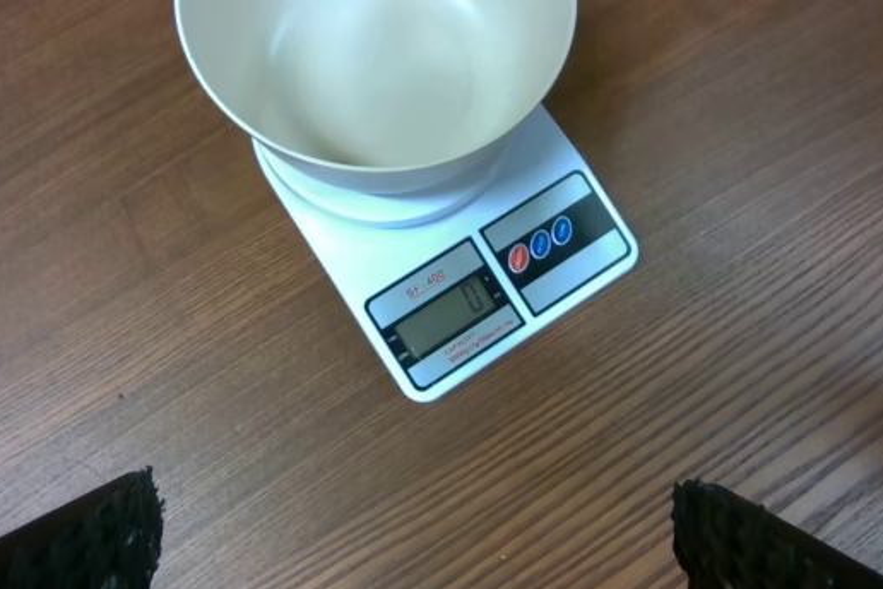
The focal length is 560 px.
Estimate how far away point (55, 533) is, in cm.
7.0
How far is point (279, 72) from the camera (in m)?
0.281
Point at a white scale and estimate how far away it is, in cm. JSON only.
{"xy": [461, 264], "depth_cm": 29.4}
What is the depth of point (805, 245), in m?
0.328
